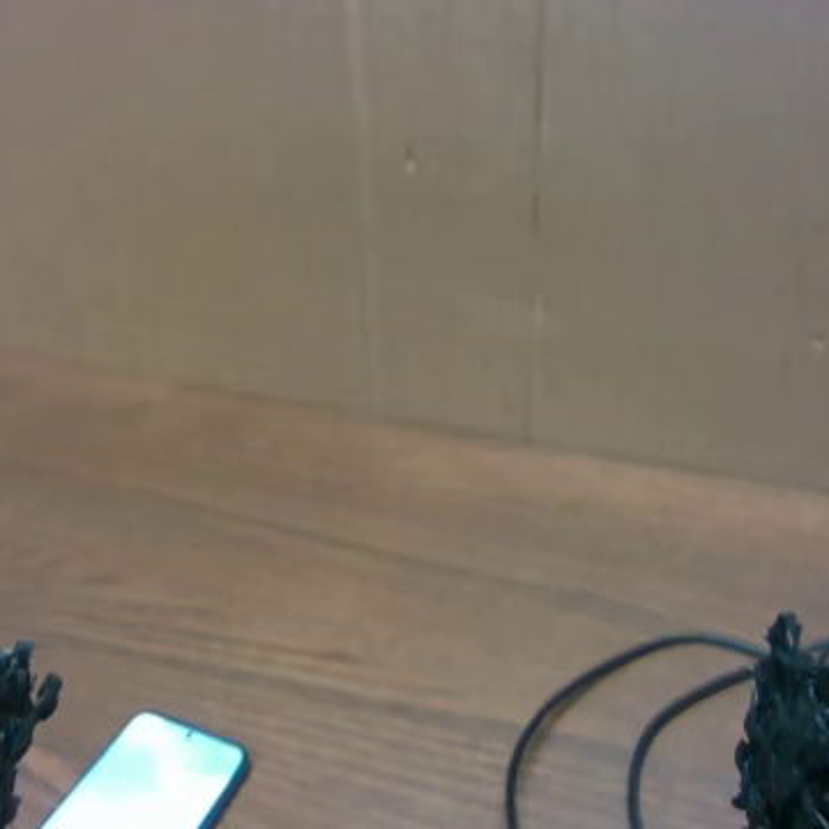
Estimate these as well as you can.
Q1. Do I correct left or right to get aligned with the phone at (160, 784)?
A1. left

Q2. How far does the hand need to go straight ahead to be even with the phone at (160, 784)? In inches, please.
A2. 7.3 inches

